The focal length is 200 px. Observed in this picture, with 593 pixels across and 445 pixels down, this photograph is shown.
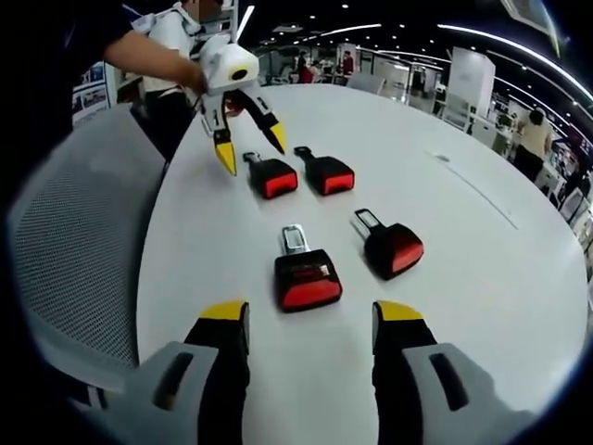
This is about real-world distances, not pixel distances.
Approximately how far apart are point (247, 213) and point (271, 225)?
0.133ft

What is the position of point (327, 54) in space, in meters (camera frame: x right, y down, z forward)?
(0.630, -4.256, 3.609)

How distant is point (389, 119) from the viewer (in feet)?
1.991

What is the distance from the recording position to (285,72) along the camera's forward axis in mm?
3708

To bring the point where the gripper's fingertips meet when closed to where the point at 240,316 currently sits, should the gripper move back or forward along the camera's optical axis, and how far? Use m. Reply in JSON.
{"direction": "back", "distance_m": 0.040}

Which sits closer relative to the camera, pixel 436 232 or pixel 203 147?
pixel 436 232

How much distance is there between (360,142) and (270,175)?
0.283m

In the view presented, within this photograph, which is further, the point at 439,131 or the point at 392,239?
the point at 439,131

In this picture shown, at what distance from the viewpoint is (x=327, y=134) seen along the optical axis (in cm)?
45.0

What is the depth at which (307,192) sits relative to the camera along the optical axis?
0.276 metres

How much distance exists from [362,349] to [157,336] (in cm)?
18.2

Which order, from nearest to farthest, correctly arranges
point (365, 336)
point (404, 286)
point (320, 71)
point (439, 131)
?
point (365, 336) → point (404, 286) → point (439, 131) → point (320, 71)

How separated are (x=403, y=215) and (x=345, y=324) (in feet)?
0.554

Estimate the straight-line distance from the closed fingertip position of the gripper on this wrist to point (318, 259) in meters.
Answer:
0.048

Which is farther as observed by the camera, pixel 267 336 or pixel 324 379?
pixel 267 336

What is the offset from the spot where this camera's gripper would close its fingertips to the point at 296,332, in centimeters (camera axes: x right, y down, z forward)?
(-0.9, 2.7, 1.5)

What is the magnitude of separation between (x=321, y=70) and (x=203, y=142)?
4.613 m

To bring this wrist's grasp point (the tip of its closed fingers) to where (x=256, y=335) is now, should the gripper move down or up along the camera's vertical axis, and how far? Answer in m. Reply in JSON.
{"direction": "down", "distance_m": 0.030}

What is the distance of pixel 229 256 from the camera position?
196 millimetres

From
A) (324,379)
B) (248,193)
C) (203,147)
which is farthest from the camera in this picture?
(203,147)

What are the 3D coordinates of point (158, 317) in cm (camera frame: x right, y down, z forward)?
(-13.9, 9.3, 13.6)

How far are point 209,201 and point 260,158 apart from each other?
141mm

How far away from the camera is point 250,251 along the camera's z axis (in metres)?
0.201

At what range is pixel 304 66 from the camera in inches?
138.66

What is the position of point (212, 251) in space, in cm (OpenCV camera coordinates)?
(-9.9, 3.3, 19.9)

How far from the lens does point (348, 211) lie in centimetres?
24.7

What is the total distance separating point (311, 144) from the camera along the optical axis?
40.4 centimetres
